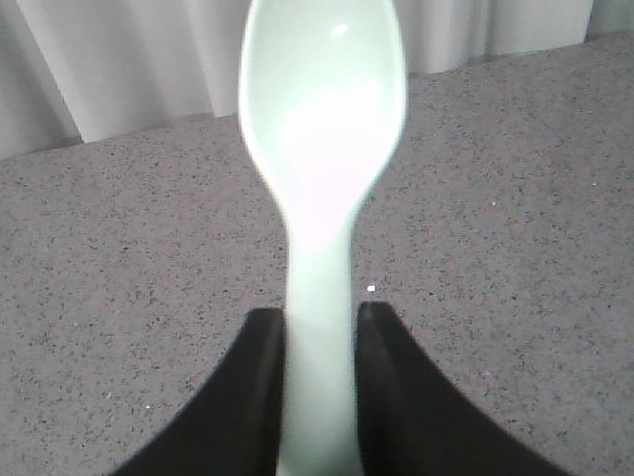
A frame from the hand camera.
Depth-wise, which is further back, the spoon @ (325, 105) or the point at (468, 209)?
The point at (468, 209), it's more distant.
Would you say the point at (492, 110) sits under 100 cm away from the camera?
Yes
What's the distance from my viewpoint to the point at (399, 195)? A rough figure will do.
Roughly 56 cm from the viewpoint.
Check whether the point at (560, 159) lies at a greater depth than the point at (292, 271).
Yes
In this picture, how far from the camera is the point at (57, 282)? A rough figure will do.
54 cm, roughly.
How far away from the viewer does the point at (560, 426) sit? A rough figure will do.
The camera is 42 cm from the point at (560, 426).
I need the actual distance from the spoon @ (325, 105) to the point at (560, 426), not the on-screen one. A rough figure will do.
Roughly 34 cm in a straight line.
